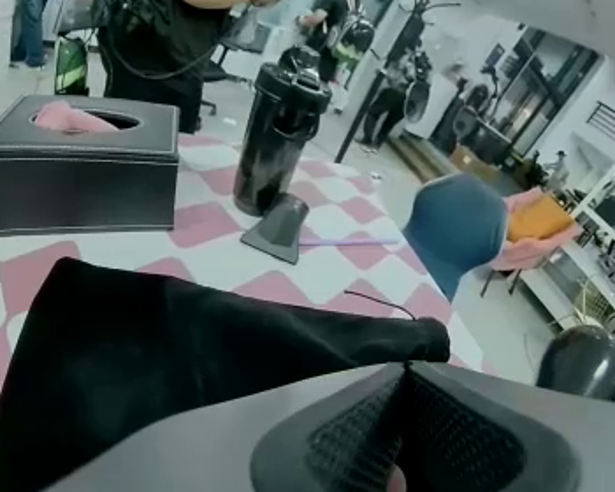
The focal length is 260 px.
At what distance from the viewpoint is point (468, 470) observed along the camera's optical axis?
0.205 feet

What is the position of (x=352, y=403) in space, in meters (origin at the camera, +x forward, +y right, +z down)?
(0.078, 0.011, 0.050)

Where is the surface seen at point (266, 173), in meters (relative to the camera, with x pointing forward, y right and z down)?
(0.338, -0.053, -0.089)

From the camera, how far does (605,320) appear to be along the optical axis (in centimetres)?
124.3

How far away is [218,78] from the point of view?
196.5 cm

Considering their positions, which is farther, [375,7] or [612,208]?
[375,7]

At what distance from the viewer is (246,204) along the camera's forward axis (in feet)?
1.214

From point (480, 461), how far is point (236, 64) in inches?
151.72

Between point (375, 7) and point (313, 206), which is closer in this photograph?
point (313, 206)

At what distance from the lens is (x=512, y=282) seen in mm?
1829

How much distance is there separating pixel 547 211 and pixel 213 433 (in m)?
2.393

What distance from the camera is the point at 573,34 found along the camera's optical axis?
1.510 m

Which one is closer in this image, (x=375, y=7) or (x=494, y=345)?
(x=494, y=345)

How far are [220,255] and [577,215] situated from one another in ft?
8.071

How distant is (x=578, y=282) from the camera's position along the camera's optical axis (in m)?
1.574

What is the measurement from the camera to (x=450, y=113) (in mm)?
3149

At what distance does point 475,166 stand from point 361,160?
1.617 meters
